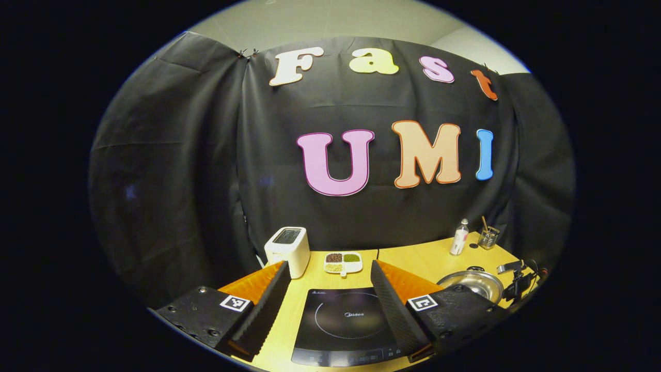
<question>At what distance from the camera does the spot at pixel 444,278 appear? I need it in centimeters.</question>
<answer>40.8</answer>
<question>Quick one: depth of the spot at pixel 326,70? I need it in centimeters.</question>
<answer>58.6</answer>
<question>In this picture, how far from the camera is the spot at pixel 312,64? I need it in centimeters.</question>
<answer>58.8</answer>
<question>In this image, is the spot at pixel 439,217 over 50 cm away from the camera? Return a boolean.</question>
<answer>true</answer>
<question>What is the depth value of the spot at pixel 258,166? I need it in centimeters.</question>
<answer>70.4</answer>
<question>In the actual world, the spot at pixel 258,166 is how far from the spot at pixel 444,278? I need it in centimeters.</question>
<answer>93.8</answer>
